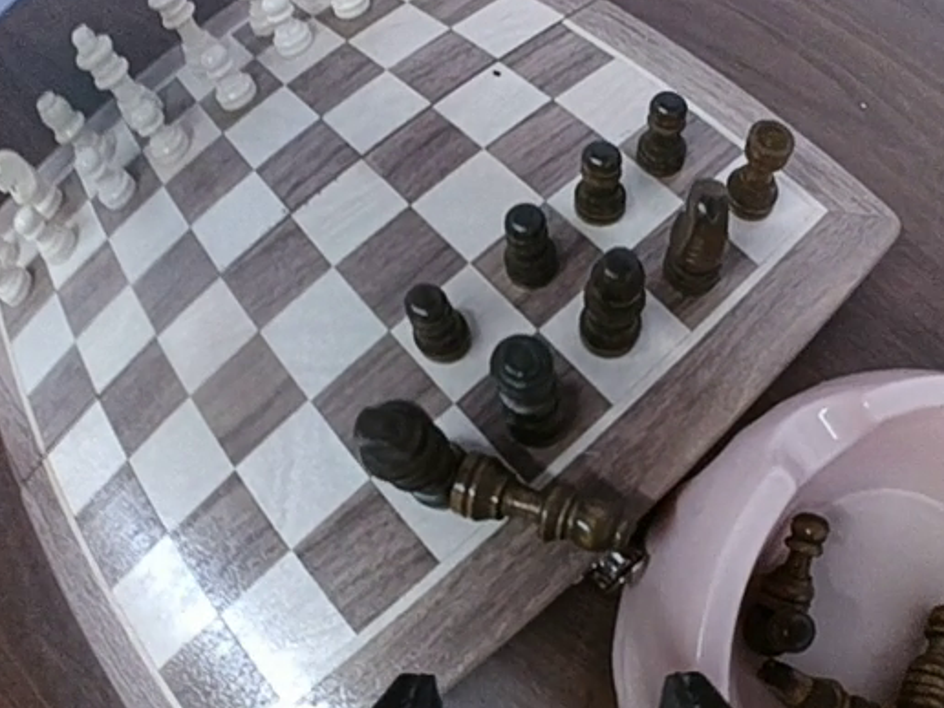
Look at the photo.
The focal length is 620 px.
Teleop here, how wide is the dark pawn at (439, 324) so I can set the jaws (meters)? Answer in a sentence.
Width-wise, the dark pawn at (439, 324) comes in at 0.012 m.
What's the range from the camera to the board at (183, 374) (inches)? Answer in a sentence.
Looking through the camera, the board at (183, 374) is about 6.9 in away.
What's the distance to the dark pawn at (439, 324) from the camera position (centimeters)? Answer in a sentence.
The range from the camera to the dark pawn at (439, 324) is 15.2 cm.
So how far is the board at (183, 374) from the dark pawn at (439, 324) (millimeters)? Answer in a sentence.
The distance from the board at (183, 374) to the dark pawn at (439, 324) is 92 mm.
